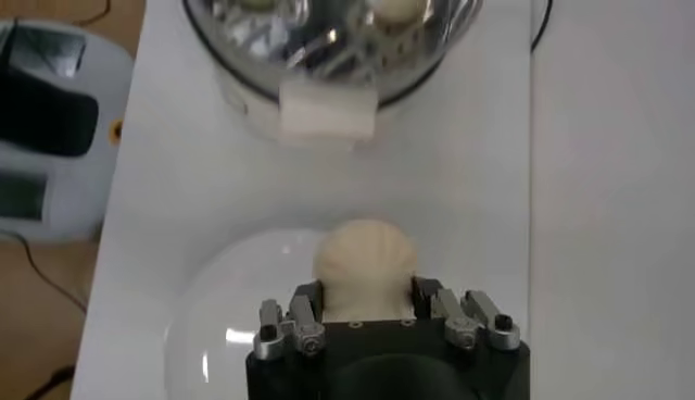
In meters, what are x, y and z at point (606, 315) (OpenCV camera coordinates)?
(0.302, 0.129, 0.418)

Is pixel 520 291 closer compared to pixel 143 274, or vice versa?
pixel 143 274

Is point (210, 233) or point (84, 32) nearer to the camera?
point (210, 233)

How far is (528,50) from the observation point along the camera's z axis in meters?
0.608

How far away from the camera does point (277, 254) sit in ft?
1.529

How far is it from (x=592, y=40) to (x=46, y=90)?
108.8 centimetres

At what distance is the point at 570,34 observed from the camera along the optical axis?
0.530 metres

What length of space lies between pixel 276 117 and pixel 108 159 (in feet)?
2.422

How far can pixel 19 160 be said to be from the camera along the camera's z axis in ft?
2.800

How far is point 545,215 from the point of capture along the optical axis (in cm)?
54.1

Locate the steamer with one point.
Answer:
[331, 49]

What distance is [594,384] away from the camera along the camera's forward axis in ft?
1.387

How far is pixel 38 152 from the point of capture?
84.6 centimetres

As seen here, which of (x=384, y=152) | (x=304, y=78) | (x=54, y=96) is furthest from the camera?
(x=54, y=96)

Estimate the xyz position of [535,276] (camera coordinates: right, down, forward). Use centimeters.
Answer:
(28.6, 10.8, 54.9)

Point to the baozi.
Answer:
[364,267]

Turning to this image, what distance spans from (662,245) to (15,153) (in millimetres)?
1240

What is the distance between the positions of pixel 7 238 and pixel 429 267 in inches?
40.03

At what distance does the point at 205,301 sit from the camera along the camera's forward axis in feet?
1.456
